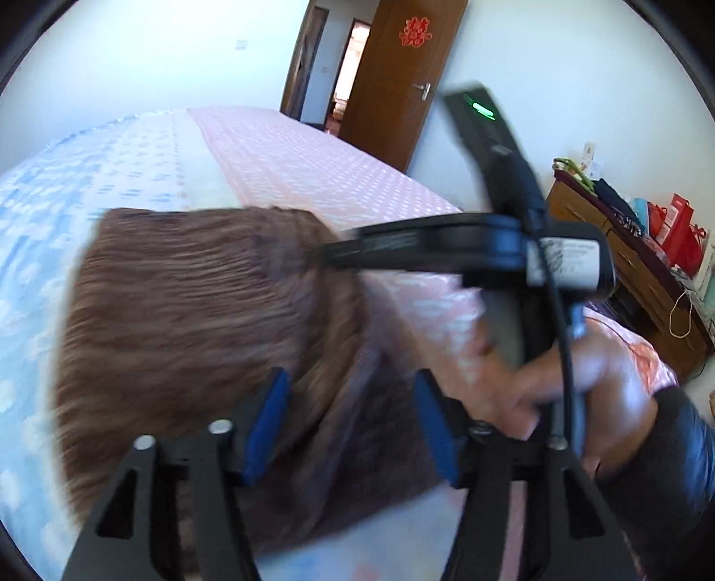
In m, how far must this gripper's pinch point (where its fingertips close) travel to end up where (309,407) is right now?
0.031

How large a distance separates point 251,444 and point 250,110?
1266 millimetres

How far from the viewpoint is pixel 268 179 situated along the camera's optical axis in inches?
14.83

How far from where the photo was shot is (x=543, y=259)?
0.087m

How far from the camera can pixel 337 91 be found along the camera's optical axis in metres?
3.372

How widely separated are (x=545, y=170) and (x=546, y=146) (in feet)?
0.539

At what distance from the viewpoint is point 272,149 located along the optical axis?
0.496 metres

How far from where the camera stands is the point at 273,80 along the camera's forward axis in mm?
1574

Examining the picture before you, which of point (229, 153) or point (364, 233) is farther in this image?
point (229, 153)

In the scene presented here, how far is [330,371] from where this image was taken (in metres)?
0.156

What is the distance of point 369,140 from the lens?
2268mm

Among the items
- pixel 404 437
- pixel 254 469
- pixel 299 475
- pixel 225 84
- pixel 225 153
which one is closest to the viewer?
pixel 254 469

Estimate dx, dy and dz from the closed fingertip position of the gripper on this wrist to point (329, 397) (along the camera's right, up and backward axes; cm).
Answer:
(-1.1, -1.7, -1.5)

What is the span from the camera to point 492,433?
7.0 cm

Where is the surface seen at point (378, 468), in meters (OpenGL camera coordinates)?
(0.016, -0.093, -0.136)

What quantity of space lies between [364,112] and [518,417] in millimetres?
2817

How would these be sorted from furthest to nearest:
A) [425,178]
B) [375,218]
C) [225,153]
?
[425,178], [225,153], [375,218]

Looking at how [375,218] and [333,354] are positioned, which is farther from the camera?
[375,218]

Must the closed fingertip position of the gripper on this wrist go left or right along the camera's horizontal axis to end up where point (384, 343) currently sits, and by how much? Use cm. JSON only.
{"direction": "right", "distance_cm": 2.5}

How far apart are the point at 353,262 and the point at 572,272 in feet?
0.329

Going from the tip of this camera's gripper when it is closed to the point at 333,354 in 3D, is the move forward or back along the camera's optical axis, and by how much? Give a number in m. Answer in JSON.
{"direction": "forward", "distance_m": 0.034}

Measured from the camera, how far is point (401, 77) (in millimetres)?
1717

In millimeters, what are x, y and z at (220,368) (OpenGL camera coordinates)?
(-72, -35, -138)

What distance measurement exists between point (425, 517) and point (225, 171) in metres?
0.489

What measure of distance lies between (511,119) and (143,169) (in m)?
2.016

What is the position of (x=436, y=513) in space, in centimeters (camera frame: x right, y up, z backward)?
(5.2, -12.3, -12.1)
